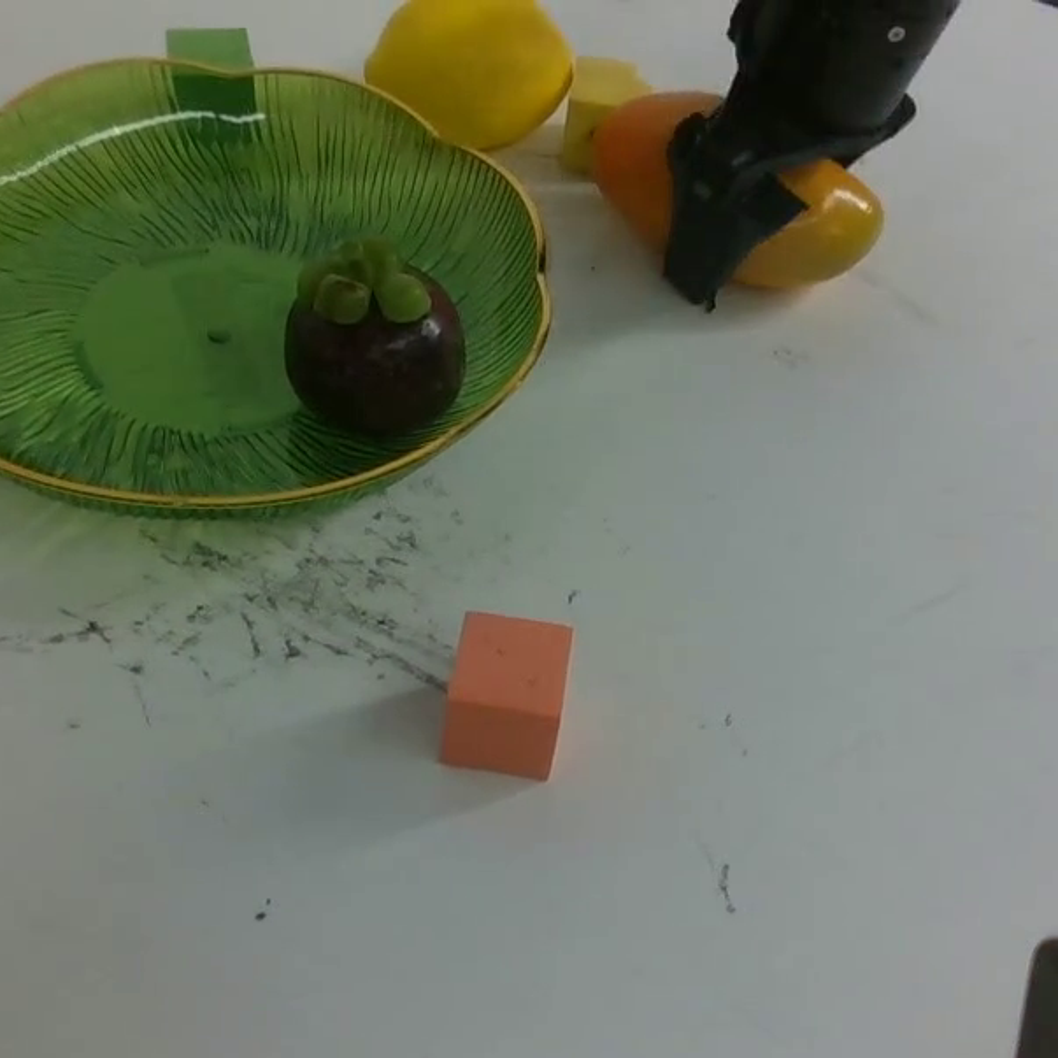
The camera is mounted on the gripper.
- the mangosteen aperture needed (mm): 61
